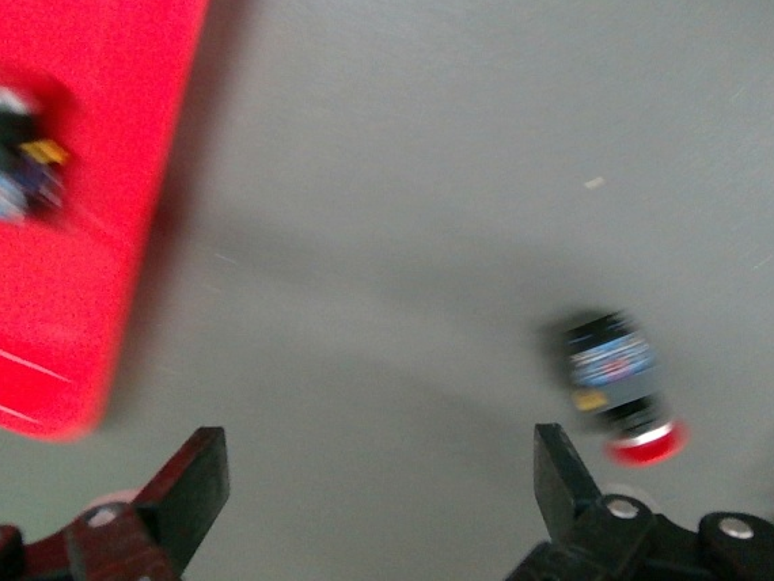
Tell me the along-axis distance from the gripper's tips to the red-capped button at 617,384. I need it in cm. No need to be exact. 11 centimetres.
How big is the sideways gap from the hand to the red-capped button at 617,384, and which way (cm)? No need to be exact. Right: 12 centimetres.
